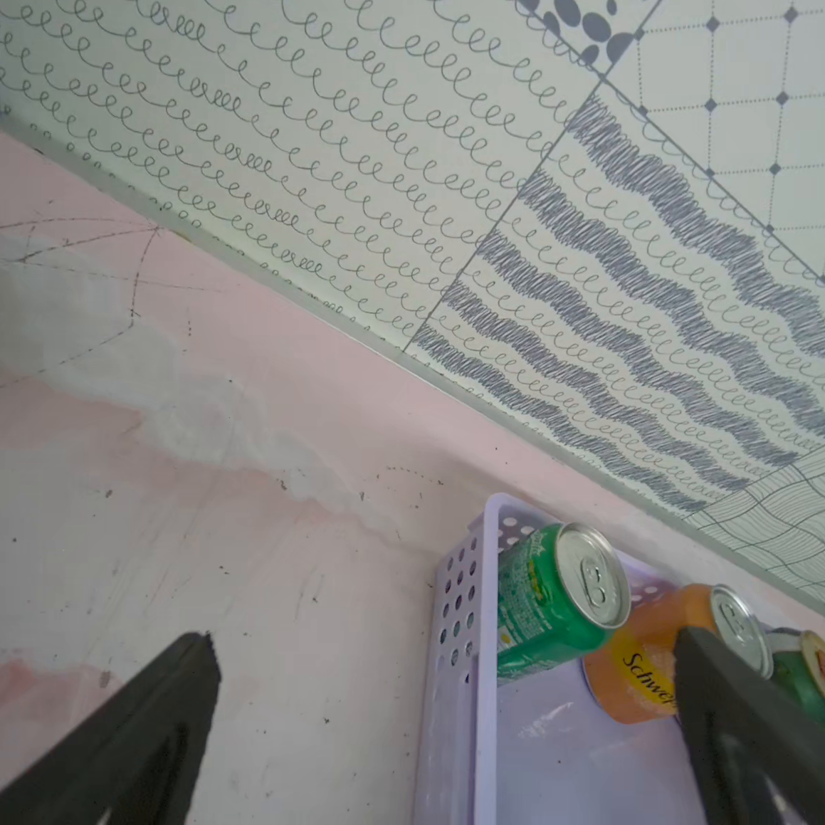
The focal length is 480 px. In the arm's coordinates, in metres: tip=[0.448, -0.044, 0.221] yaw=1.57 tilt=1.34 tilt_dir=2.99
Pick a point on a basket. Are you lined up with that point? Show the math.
Basket: pixel (458, 621)
Spot straight below the gripper: (205, 817)
Gap right in the picture: about 0.108 m
Gap up in the picture: about 0.088 m
Picture right, in the arm's axes = (cos(yaw), sin(yaw)) = (cos(1.57), sin(1.57)) = (0.001, 1.000)
Picture up, in the arm's axes = (-sin(yaw), cos(yaw)) = (-1.000, 0.001)
Move = gap right * picture right + gap up * picture up = 0.108 * (0.001, 1.000) + 0.088 * (-1.000, 0.001) = (-0.088, 0.108) m
New position = tip + move = (0.448, -0.044) + (-0.088, 0.108) = (0.360, 0.064) m
Distance to move = sqrt((-0.088)^2 + 0.108^2) = 0.139 m
Lined up (within 0.02 m)? 0.139 >= 0.02, so no
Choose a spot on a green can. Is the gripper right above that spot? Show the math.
Green can: pixel (554, 606)
Spot straight below the gripper: (205, 817)
Gap right in the picture: about 0.125 m
Gap up in the picture: about 0.074 m
Picture right, in the arm's axes = (cos(yaw), sin(yaw)) = (cos(1.57), sin(1.57)) = (0.001, 1.000)
Picture up, in the arm's axes = (-sin(yaw), cos(yaw)) = (-1.000, 0.001)
Move = gap right * picture right + gap up * picture up = 0.125 * (0.001, 1.000) + 0.074 * (-1.000, 0.001) = (-0.074, 0.125) m
New position = tip + move = (0.448, -0.044) + (-0.074, 0.125) = (0.374, 0.081) m
Distance to move = sqrt((-0.074)^2 + 0.125^2) = 0.145 m
Lined up (within 0.02 m)? 0.145 >= 0.02, so no
